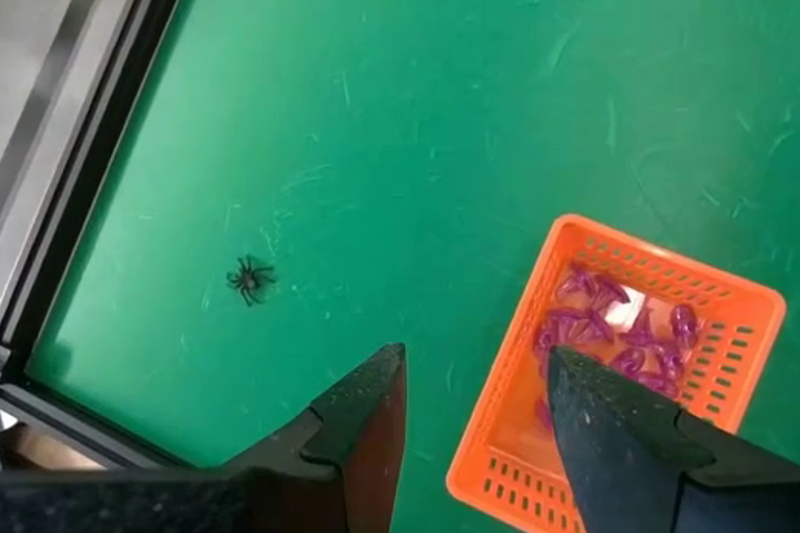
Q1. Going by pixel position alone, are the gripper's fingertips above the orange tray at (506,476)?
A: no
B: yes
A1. B

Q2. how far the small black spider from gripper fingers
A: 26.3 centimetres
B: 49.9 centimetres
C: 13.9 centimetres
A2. A

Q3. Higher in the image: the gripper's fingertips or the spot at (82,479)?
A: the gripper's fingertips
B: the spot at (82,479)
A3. A

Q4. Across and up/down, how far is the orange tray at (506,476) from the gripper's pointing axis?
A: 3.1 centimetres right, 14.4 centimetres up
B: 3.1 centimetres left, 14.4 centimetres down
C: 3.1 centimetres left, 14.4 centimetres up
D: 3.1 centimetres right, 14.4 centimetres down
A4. D

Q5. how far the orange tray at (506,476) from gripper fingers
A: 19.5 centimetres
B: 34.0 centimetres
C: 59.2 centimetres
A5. A

